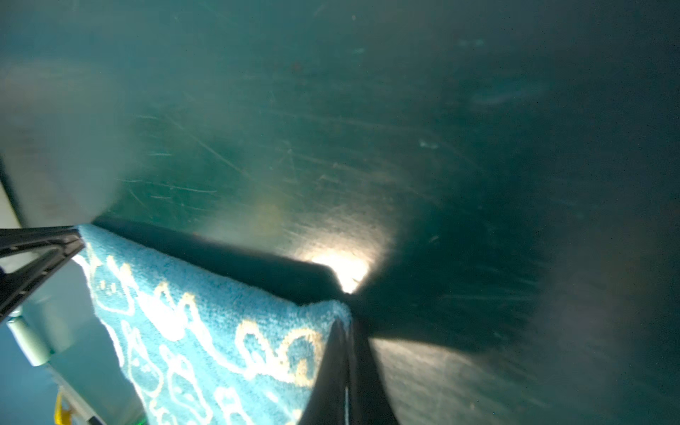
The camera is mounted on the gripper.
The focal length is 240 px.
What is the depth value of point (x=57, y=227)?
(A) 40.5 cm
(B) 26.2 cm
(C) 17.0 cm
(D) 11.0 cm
(C) 17.0 cm
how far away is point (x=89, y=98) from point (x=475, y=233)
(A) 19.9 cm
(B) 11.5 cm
(A) 19.9 cm
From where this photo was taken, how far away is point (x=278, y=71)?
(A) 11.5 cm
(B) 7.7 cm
(B) 7.7 cm
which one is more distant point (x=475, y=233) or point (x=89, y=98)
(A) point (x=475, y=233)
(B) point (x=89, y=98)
(B) point (x=89, y=98)
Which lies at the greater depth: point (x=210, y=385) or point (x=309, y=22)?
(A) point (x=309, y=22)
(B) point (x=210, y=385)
(B) point (x=210, y=385)
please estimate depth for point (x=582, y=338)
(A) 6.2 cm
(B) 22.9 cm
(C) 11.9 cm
(A) 6.2 cm
